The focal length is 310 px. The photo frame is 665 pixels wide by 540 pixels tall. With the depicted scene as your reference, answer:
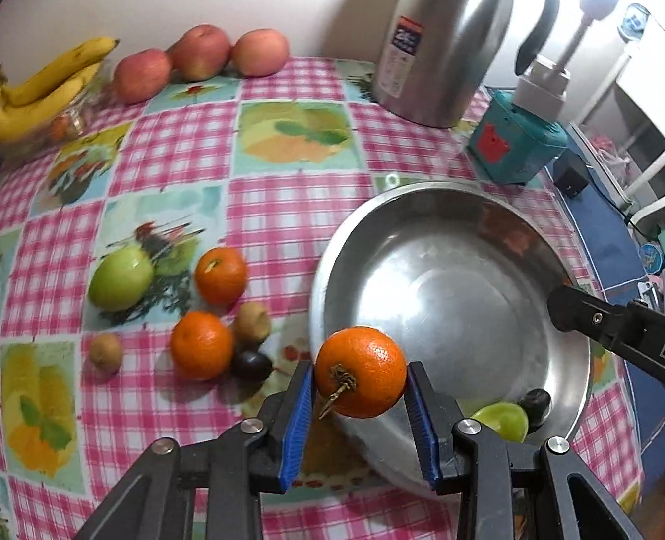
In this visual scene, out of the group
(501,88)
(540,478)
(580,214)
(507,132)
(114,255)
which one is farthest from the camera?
(501,88)

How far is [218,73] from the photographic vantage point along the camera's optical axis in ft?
1.053

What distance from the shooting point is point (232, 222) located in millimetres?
226

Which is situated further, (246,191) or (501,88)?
(501,88)

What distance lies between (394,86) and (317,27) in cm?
16.9

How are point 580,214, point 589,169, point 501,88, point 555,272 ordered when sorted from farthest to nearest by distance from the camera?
point 501,88 > point 589,169 > point 580,214 > point 555,272

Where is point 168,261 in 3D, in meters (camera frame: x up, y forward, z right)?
(0.008, 0.205, -0.123)

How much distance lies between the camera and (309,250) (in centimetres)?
22.3

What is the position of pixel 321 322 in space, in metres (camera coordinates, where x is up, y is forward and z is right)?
(-0.029, 0.167, -0.006)

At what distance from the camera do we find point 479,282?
23.2 cm

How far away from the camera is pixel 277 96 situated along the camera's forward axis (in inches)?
12.13

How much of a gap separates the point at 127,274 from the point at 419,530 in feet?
0.831

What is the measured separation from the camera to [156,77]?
272mm

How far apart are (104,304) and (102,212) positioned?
10.7cm

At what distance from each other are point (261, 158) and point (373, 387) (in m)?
0.226

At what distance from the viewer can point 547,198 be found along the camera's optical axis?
305mm

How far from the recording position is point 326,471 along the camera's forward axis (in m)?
0.157

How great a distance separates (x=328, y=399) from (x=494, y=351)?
0.164 metres

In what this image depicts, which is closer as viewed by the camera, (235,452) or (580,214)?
(235,452)

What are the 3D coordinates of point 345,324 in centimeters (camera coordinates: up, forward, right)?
(-3.5, 19.3, 0.8)

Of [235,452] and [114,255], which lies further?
[114,255]

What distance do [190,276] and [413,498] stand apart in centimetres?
21.6

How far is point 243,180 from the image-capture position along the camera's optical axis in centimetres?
24.6
